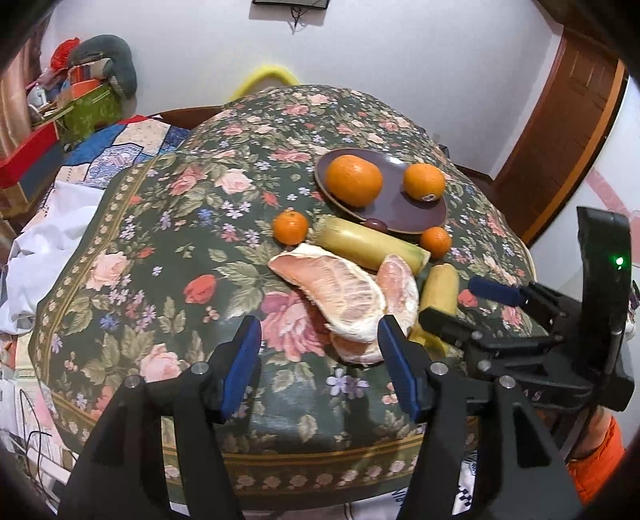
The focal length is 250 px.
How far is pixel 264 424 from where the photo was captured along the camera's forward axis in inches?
4.90

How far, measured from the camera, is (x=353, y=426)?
0.133 metres

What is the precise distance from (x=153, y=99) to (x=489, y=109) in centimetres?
247.0

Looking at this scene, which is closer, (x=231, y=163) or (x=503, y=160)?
(x=231, y=163)

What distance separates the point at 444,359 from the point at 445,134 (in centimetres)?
200.5

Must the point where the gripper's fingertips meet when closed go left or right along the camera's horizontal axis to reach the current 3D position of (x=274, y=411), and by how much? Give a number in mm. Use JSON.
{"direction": "left", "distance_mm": 29}

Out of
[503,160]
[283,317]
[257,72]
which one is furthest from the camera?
[503,160]

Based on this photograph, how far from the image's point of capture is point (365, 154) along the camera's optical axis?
375 millimetres

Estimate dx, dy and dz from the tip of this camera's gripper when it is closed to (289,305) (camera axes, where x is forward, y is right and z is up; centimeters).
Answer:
(5.2, -2.3, 0.0)

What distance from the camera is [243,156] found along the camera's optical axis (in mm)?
309

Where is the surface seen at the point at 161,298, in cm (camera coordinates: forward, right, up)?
(16.6, -12.8, -3.2)

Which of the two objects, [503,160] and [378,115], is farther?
[503,160]

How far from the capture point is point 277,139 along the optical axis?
0.379m

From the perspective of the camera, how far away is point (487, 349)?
4.08 inches

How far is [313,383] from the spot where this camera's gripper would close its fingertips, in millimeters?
53

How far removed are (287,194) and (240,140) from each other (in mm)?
252

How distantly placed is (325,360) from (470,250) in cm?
24.8

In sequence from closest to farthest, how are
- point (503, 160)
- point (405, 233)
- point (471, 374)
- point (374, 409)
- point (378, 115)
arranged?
point (471, 374), point (374, 409), point (405, 233), point (378, 115), point (503, 160)

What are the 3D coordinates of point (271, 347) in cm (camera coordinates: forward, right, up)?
(16.0, -3.4, -6.1)

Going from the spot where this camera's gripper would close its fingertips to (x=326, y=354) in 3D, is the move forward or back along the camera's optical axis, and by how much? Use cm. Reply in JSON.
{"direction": "forward", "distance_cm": 3.5}

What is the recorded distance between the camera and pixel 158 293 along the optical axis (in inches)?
6.61

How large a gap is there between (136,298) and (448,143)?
218.8cm

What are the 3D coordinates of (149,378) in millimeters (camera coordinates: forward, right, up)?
(126, -120, -84)

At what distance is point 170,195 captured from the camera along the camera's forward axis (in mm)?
255

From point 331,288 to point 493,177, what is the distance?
8.514 feet

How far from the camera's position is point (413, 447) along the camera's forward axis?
0.128m

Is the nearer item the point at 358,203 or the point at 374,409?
the point at 374,409
